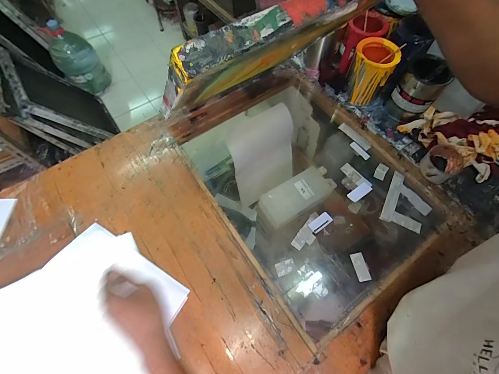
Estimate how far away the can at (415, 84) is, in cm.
70.6
